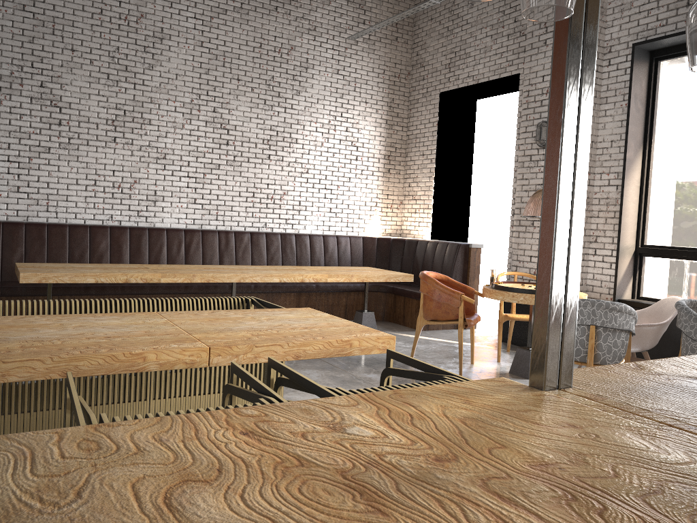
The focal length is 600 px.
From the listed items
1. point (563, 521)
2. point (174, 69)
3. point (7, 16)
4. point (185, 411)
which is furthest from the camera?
point (174, 69)

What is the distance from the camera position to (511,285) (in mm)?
5681

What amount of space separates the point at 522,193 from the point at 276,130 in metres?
3.55

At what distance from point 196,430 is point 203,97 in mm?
7695

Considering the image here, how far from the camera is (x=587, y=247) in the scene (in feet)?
22.0

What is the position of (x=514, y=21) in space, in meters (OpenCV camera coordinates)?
(2.14, -2.93, 7.77)

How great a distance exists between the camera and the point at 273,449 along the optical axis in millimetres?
781

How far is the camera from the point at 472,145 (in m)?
9.43

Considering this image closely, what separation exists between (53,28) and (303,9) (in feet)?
11.0

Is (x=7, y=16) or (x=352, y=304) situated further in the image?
(x=352, y=304)

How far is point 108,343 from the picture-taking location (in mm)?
2613

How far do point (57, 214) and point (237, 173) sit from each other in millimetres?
2317

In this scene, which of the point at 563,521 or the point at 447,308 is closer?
the point at 563,521

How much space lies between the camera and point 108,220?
24.6 ft

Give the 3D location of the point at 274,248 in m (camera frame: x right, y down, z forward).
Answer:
(-0.99, -0.01, 8.11)

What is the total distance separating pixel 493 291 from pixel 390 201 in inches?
173

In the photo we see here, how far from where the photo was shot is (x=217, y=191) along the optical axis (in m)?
8.17

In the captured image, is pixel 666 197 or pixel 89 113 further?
pixel 89 113

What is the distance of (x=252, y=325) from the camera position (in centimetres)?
323

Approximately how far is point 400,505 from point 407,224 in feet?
29.7

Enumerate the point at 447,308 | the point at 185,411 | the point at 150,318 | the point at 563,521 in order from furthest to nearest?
the point at 447,308, the point at 185,411, the point at 150,318, the point at 563,521

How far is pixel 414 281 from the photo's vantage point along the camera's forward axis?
8.54 metres

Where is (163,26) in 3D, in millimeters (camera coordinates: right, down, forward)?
(-2349, -2832, 7671)
